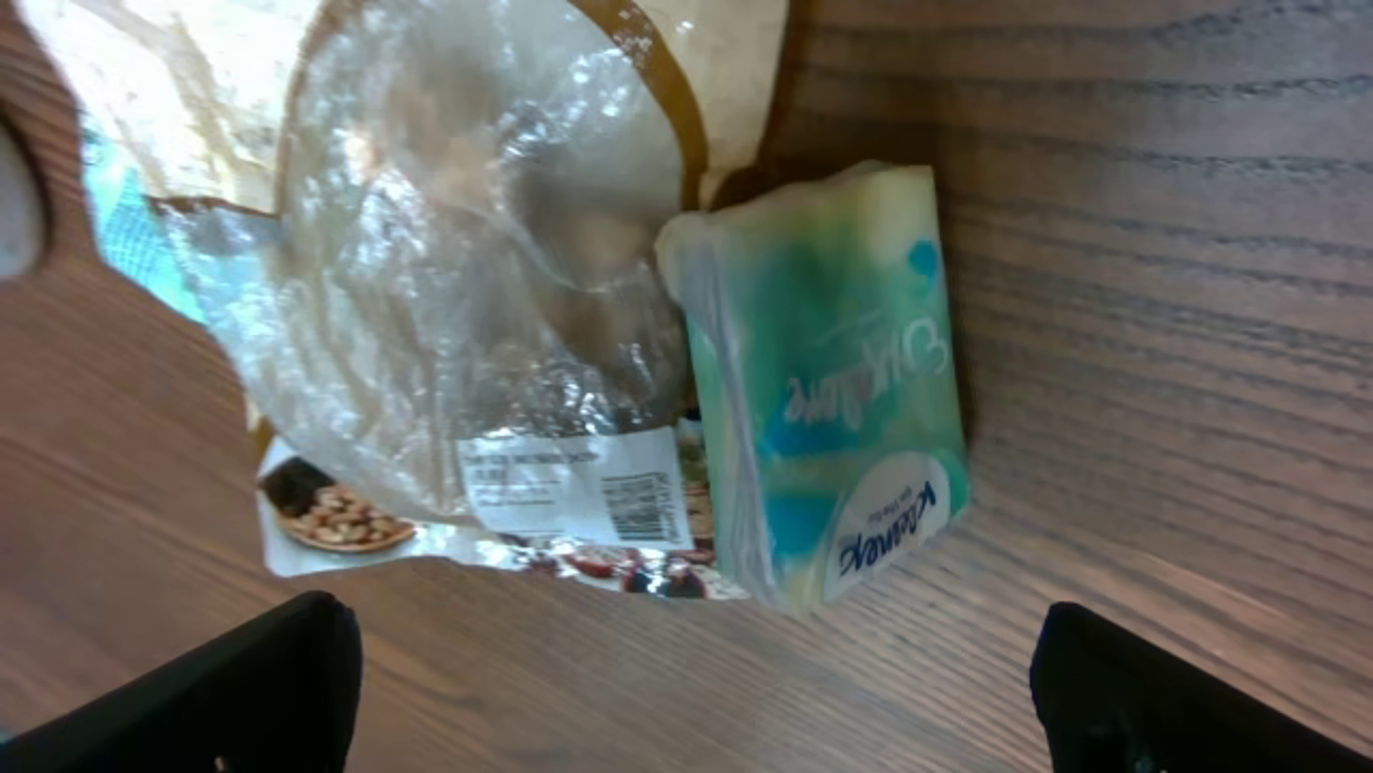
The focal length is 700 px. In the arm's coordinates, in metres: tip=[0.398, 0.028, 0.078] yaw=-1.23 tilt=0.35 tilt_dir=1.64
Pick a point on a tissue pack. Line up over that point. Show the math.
Tissue pack: pixel (827, 387)
Going straight down, the gripper lands at: (745, 514)
Gap right in the image: about 0.011 m
Gap up in the image: about 0.022 m
Image right, in the arm's axes = (cos(yaw), sin(yaw)) = (cos(-1.23), sin(-1.23)) = (0.334, -0.942)
Image up, in the arm's axes = (-sin(yaw), cos(yaw)) = (0.942, 0.334)
Move = gap right * image right + gap up * image up = 0.011 * (0.334, -0.942) + 0.022 * (0.942, 0.334) = (0.024, -0.003) m
New position = tip + move = (0.398, 0.028) + (0.024, -0.003) = (0.422, 0.025) m
Distance to move = sqrt(0.024^2 + (-0.003)^2) = 0.024 m
Lined up to begin with (within 0.02 m)? 0.024 >= 0.02, so no
